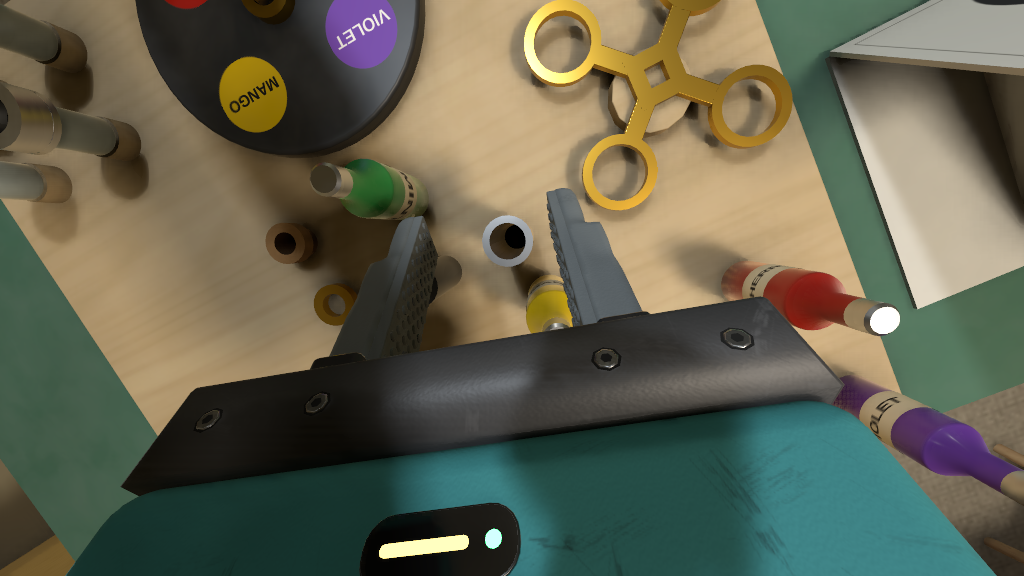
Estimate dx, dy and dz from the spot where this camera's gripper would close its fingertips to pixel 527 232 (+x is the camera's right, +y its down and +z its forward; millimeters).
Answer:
(17, -1, 29)

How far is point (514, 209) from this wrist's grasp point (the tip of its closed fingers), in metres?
0.12

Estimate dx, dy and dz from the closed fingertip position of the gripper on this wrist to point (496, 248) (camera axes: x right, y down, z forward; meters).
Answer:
(0.001, 0.004, 0.051)

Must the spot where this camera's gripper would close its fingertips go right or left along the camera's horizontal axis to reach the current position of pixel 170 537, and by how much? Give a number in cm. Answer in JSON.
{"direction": "left", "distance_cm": 3.7}

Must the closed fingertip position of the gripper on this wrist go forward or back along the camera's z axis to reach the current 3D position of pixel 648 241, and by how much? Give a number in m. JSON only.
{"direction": "forward", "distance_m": 0.115}

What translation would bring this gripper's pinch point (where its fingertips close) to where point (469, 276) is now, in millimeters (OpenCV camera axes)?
(-23, 17, 128)

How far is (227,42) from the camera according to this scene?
9.76 inches

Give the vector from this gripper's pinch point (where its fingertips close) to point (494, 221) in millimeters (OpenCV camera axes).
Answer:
(1, -7, 29)

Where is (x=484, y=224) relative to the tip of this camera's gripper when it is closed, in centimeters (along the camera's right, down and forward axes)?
(-1.1, -2.1, 12.1)

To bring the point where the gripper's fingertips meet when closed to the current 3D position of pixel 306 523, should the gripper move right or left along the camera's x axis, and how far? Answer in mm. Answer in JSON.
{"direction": "left", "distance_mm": 18}

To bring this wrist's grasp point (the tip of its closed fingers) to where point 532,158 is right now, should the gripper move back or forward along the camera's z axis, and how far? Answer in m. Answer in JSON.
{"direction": "forward", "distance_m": 0.111}

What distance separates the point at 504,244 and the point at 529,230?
0.07 metres

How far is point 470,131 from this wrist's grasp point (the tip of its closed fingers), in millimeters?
141

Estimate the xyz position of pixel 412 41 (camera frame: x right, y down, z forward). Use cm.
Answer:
(-6.5, -16.1, 24.1)

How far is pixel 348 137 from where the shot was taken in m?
0.26

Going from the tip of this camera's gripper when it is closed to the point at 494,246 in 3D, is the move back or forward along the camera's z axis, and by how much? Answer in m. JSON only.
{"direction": "forward", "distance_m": 0.047}

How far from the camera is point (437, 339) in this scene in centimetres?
28.8

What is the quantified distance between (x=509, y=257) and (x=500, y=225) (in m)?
0.02

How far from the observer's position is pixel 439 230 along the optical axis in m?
0.27

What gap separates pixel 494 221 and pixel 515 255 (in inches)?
1.11
